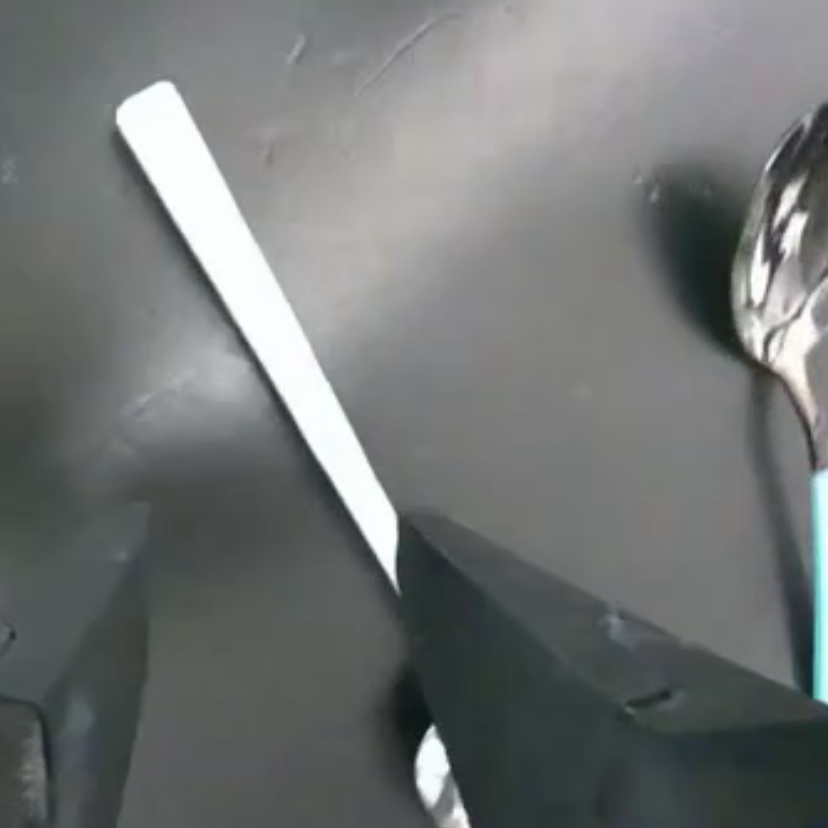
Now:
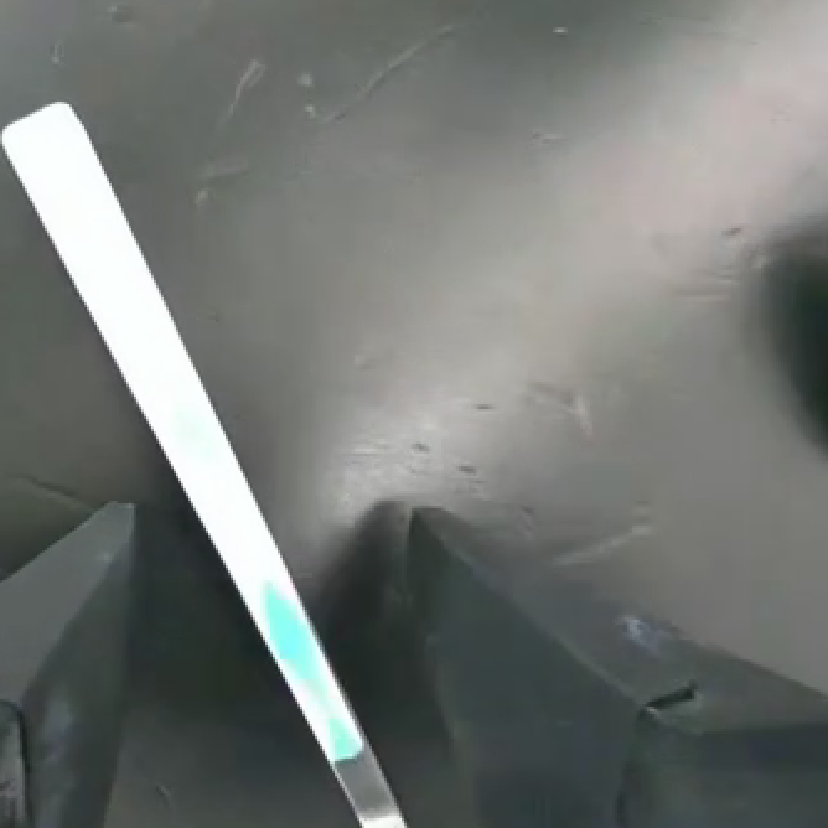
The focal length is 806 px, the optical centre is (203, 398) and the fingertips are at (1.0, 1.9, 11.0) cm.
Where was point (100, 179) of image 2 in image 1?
[201, 148]
